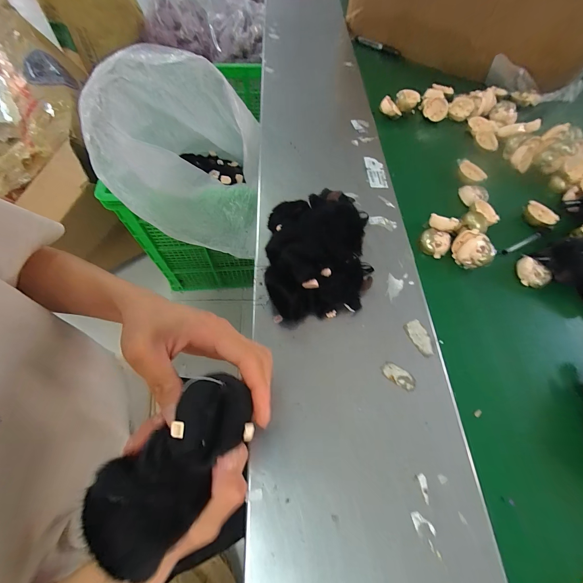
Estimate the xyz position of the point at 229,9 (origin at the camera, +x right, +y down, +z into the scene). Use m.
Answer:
(-0.259, -1.177, 1.093)

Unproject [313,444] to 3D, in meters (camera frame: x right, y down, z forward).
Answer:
(0.024, 0.164, 0.306)

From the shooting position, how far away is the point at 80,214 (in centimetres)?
83.4

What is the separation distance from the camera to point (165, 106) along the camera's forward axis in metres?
0.475

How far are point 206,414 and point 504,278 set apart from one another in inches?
19.28

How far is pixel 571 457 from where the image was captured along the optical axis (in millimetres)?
344

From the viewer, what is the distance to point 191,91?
49.0 cm

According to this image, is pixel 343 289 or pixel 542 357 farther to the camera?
pixel 542 357

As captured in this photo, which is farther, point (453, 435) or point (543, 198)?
point (543, 198)

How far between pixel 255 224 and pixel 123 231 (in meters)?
0.504

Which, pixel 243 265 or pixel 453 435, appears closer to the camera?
pixel 453 435

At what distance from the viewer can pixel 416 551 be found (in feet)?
0.887

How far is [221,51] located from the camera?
46.61 inches

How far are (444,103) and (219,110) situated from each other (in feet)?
1.583

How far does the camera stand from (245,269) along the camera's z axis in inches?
40.60

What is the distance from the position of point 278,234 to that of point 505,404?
396mm

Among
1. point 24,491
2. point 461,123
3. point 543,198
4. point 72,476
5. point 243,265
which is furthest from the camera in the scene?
point 243,265

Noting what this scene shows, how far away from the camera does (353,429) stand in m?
0.311

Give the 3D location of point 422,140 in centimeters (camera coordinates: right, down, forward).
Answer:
(30.4, -35.3, 62.8)

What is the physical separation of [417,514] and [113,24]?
1.676 metres

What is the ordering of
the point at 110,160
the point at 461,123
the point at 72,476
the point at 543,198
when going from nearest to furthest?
the point at 72,476
the point at 110,160
the point at 543,198
the point at 461,123

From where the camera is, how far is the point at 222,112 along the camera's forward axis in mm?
552

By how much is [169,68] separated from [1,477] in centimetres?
56.1
